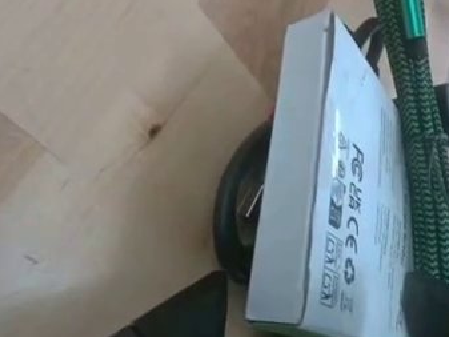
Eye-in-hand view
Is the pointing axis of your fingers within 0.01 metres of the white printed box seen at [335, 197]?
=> No.
